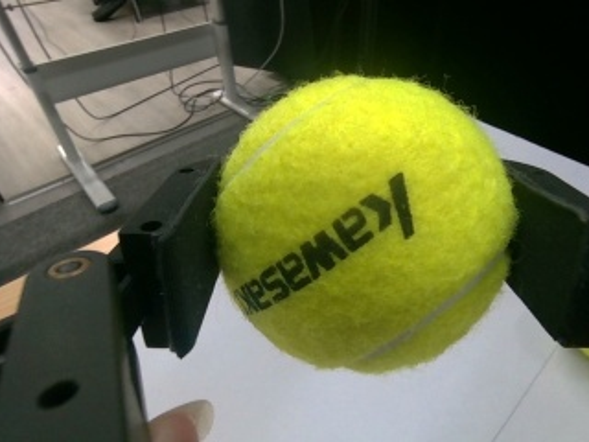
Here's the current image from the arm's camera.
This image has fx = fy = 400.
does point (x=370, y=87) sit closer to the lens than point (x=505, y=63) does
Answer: yes
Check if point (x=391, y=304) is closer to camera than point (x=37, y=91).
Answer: yes
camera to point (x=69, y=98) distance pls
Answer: Approximately 5.1 ft.
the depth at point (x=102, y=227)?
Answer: That's 4.7 ft.
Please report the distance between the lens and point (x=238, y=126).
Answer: The camera is 6.4 ft from point (x=238, y=126).
